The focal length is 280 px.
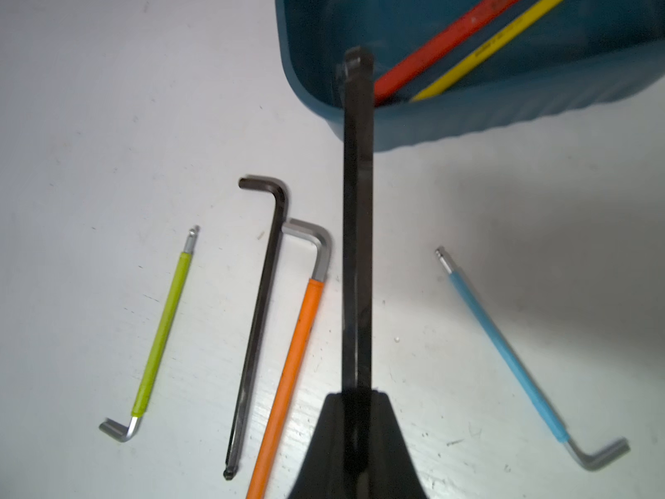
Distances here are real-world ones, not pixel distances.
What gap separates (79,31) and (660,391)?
0.545 m

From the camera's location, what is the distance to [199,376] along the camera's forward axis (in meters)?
0.220

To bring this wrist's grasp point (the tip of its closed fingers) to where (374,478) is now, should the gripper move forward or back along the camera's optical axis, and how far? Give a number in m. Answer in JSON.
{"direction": "back", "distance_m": 0.033}

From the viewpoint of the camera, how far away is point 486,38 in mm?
190

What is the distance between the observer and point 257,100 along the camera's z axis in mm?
236

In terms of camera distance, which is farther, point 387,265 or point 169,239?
point 169,239

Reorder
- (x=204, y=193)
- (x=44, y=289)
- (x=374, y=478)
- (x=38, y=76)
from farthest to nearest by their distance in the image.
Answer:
(x=38, y=76), (x=44, y=289), (x=204, y=193), (x=374, y=478)

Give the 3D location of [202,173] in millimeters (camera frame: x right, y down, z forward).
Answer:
(-107, -59, 241)

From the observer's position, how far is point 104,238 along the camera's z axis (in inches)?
10.19

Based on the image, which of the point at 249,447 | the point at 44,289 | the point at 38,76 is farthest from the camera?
the point at 38,76

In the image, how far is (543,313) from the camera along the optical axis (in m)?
0.166

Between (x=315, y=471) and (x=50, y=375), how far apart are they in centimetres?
30.7

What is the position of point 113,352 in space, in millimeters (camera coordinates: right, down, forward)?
(-177, 78, 242)

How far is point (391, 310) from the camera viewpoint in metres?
0.189

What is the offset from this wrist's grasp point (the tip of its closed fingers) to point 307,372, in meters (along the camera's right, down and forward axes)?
(-0.024, 0.031, 0.104)

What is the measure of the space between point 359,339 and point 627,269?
0.615 feet

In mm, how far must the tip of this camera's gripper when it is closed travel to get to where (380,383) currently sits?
100

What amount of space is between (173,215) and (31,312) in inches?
6.20

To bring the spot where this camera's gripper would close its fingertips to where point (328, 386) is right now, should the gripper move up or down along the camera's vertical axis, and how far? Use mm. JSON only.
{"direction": "down", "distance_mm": 38}

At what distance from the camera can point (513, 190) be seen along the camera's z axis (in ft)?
0.582

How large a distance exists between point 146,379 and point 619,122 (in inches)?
14.59

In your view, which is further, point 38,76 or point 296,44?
point 38,76

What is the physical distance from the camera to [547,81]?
0.406ft

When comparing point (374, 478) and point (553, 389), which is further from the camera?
point (553, 389)

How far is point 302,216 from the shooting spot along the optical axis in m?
0.214

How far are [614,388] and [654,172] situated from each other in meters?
0.126

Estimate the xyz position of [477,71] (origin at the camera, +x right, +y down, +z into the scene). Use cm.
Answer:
(10.3, -11.8, 19.0)
